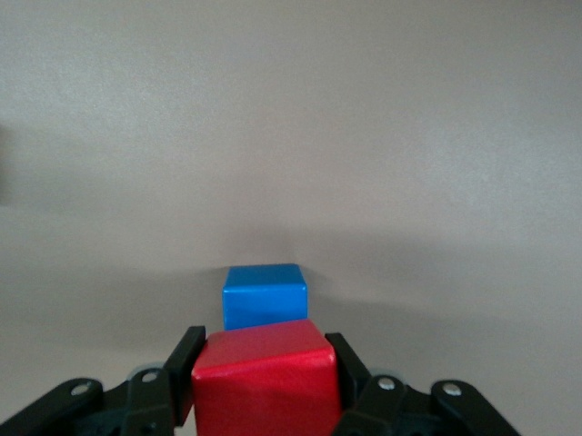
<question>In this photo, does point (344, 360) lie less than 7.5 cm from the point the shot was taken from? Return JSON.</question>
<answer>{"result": false}</answer>
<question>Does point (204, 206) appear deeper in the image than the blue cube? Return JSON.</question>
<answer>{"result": true}</answer>
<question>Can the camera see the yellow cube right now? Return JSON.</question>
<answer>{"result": false}</answer>
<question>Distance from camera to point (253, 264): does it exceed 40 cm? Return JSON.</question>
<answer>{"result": false}</answer>
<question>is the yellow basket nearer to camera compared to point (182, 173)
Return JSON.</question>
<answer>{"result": null}</answer>
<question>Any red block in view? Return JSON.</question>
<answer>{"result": true}</answer>
